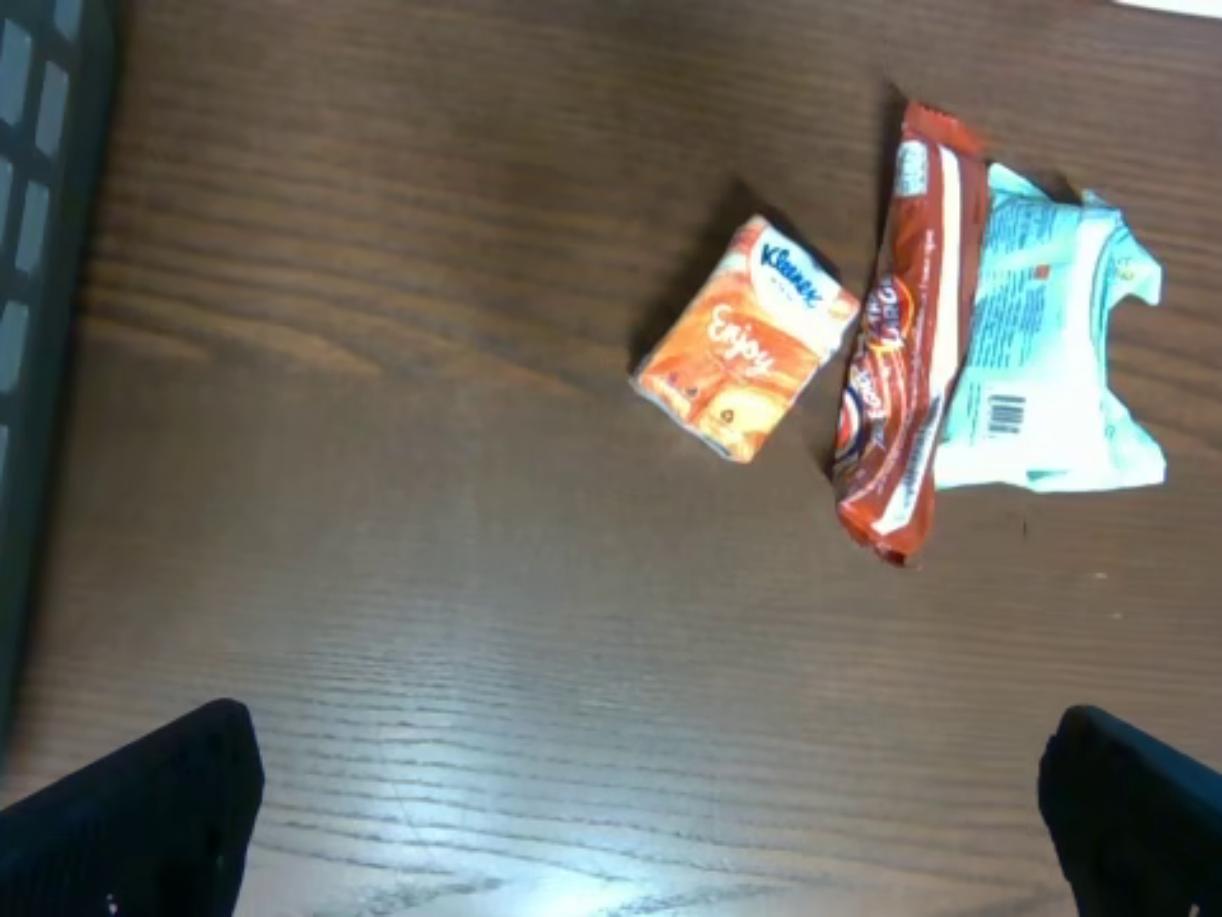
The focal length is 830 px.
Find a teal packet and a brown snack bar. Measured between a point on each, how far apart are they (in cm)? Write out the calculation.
Teal packet: at (1042, 434), depth ≈ 29.4 cm
Brown snack bar: at (920, 304), depth ≈ 29.7 cm
Difference in the image plane ≈ 6.3 cm
Depth difference = 29.7 - 29.4 = 0.3 cm
Distance = √(difference in the image plane² + depth difference²) = √(6.3² + 0.3²) = 6.3 cm
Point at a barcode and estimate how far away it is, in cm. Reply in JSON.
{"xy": [1004, 403], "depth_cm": 29.6}
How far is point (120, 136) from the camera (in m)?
0.293
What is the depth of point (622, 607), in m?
0.311
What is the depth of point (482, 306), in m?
0.307
